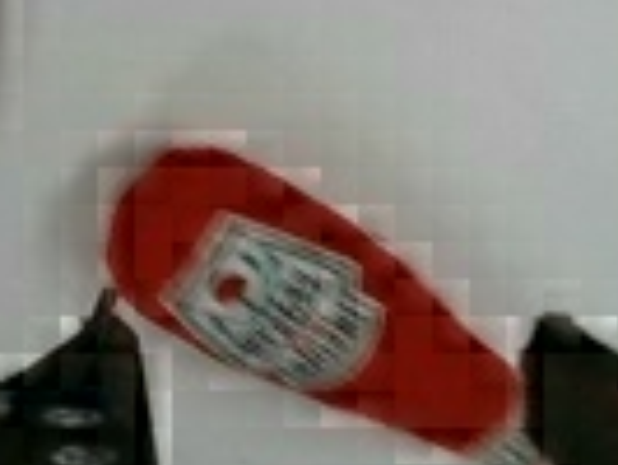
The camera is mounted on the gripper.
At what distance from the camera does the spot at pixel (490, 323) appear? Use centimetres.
60.1 centimetres
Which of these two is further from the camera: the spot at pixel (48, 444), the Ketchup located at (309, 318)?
the Ketchup located at (309, 318)
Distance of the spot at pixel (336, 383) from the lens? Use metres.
0.567 metres
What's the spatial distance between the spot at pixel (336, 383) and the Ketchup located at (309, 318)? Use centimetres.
2.7 centimetres
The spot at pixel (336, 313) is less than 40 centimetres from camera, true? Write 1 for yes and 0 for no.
0
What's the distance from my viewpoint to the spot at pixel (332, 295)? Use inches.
22.3 inches
